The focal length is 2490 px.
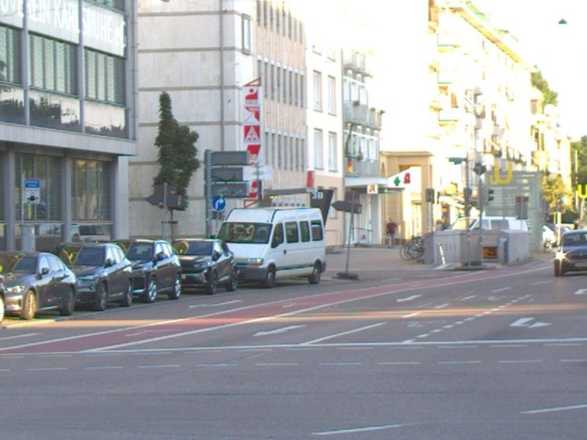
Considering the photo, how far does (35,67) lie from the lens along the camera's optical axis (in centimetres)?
7369

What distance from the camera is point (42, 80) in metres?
74.7

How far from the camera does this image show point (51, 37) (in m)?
74.9

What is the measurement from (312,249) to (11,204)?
9.93 metres

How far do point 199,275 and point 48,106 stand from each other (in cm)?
1054

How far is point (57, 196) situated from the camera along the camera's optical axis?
7486 centimetres

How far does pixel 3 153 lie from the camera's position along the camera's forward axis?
2960 inches

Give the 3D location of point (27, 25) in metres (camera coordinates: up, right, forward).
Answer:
(5.72, -7.86, 73.25)

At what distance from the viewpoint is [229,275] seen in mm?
70077

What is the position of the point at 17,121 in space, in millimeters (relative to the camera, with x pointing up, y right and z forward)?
(2806, -7880, 70718)

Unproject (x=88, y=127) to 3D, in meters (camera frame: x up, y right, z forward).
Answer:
(2.92, -6.50, 78.50)

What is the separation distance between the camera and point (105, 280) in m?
58.6

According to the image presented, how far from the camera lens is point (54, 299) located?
5375cm

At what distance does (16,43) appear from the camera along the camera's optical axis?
7225cm
